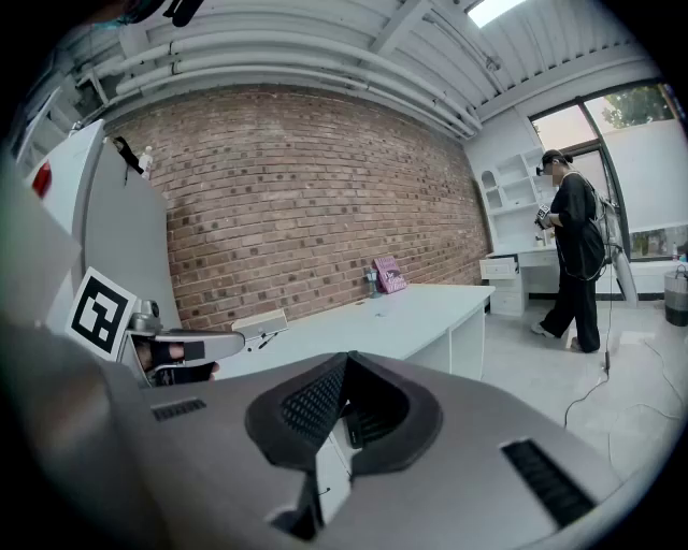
Q1. Which of pixel (464, 263) and pixel (233, 247) is at the greater distance from the camera?
A1. Pixel (464, 263), it's more distant.

Q2. Please report the distance between the lens and pixel (211, 189). In feet, please.
A2. I'd say 2.2 feet.

Q3. Relative to pixel (412, 245), how far back does pixel (472, 268) sit (feet)?
A3. It's 1.5 feet farther away.

Q4. Could you work out the distance between pixel (321, 235) and pixel (211, 189) (feet)?
A4. I get 2.2 feet.

Q5. What's the distance from my viewpoint to pixel (449, 170) (feet)?
A5. 5.3 feet or so.

Q6. What distance separates pixel (321, 235) from the camera (feet)?
A6. It's 3.0 feet away.

